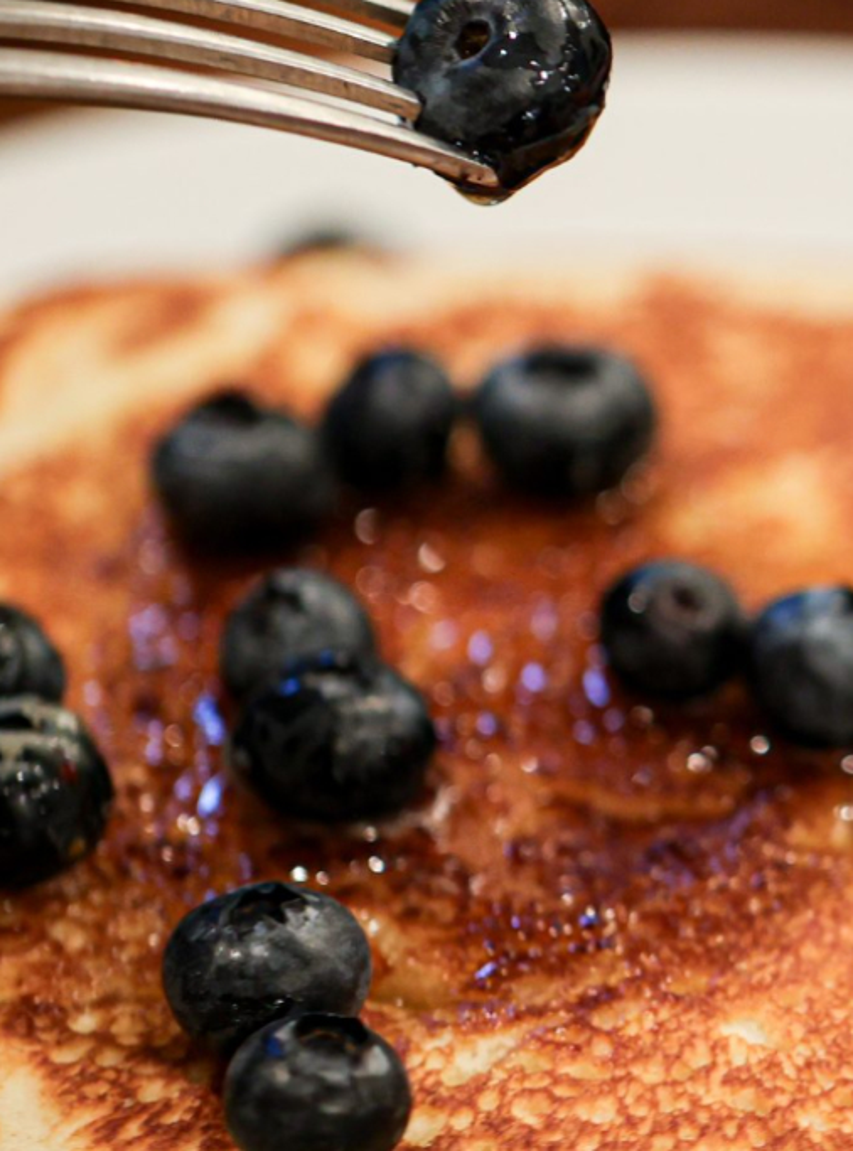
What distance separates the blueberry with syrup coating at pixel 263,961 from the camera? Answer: 16 cm
